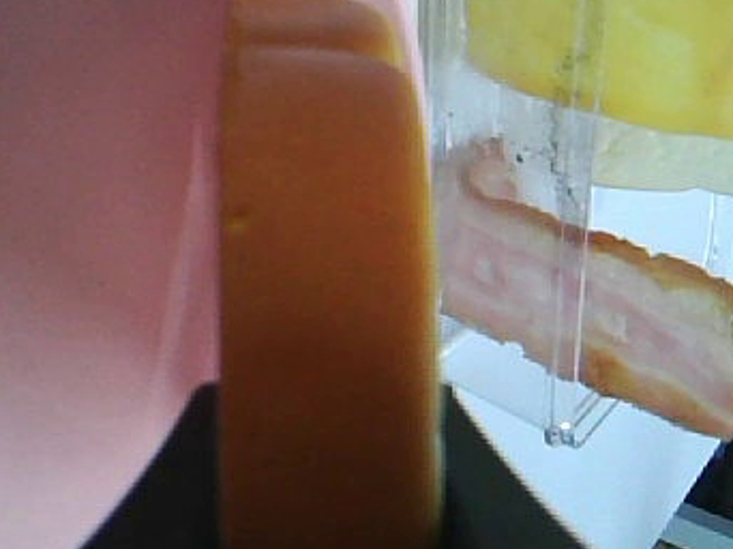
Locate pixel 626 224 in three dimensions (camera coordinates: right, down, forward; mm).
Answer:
(99, -20, 409)

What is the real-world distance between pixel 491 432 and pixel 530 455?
43mm

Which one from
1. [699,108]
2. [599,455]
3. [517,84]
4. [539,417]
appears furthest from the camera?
[599,455]

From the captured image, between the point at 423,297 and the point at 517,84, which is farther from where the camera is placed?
the point at 517,84

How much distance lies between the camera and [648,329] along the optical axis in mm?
263

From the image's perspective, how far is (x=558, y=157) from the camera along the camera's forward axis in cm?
26.2

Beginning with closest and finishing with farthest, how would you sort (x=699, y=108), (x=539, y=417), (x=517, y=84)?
(x=699, y=108)
(x=517, y=84)
(x=539, y=417)

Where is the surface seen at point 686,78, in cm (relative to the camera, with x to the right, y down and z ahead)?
(7.0, -4.3, 23.4)

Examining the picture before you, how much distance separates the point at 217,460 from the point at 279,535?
0.046ft

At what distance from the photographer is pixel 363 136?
9.2 cm

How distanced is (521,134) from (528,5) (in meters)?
0.033

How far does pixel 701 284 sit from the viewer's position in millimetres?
251

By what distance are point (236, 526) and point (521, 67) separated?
197mm

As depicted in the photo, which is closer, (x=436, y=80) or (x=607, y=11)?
(x=607, y=11)

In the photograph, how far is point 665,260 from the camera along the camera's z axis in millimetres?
256

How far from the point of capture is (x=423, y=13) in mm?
272

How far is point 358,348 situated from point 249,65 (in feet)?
0.093

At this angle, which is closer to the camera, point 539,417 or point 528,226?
point 528,226

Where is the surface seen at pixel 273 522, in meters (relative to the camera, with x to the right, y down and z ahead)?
(-0.008, 0.020, 0.087)

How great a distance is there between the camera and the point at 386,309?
0.295ft

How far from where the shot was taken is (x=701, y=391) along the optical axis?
0.844 feet

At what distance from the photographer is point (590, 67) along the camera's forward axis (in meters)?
0.246

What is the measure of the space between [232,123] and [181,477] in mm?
32
